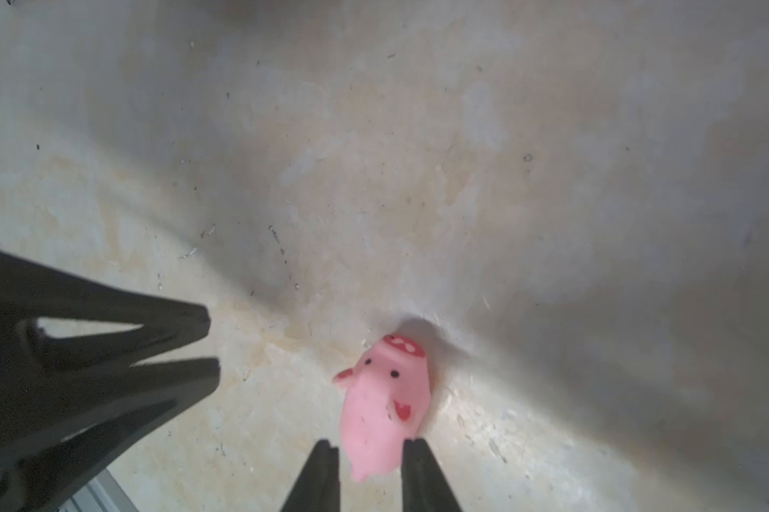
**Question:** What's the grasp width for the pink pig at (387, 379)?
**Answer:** ~3.1 cm

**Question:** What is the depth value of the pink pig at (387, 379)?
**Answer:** ~12.4 cm

